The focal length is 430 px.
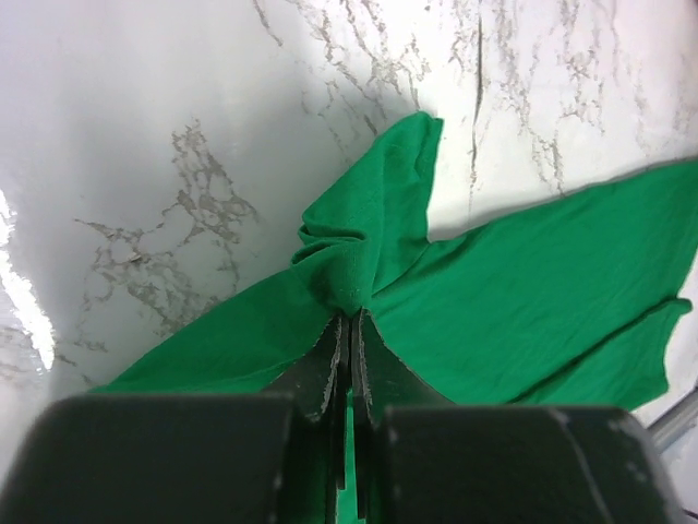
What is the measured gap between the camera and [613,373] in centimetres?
44.0

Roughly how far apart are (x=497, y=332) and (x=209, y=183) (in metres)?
0.226

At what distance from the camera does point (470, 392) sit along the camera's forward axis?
322mm

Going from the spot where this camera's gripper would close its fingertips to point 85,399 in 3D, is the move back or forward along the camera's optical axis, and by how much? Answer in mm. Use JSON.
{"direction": "back", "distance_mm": 115}

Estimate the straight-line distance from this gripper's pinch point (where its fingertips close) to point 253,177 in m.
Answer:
0.076

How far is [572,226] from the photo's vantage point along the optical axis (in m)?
0.311

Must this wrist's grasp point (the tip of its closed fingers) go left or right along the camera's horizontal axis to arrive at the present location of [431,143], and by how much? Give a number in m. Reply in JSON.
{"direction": "right", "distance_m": 0.040}

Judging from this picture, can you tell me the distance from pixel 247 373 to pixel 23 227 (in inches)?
4.12

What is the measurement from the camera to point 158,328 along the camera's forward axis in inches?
7.19

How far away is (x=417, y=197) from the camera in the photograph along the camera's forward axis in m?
0.224

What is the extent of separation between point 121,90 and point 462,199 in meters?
0.180

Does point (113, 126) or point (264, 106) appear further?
point (264, 106)

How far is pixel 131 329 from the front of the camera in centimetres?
17.7

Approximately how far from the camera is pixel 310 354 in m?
0.100

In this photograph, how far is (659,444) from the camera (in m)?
0.671

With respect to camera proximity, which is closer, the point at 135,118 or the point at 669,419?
the point at 135,118

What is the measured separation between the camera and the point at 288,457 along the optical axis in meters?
0.036

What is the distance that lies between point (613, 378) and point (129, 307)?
46.5cm

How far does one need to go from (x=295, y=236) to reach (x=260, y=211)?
22 mm

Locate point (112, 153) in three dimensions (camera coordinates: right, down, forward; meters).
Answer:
(-0.087, -0.039, 0.152)

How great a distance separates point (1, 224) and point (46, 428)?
147 mm

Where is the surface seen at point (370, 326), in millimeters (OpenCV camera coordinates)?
(4, 18, 121)

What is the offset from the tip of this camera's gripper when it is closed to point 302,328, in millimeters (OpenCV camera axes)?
(-23, 12, 55)

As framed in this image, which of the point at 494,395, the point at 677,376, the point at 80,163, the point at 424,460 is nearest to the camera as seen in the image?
the point at 424,460

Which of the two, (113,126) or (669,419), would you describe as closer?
(113,126)

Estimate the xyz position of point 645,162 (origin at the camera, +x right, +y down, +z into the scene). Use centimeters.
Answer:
(23.9, -8.4, 34.8)

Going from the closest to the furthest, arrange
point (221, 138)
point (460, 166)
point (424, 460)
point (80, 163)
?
point (424, 460)
point (80, 163)
point (221, 138)
point (460, 166)
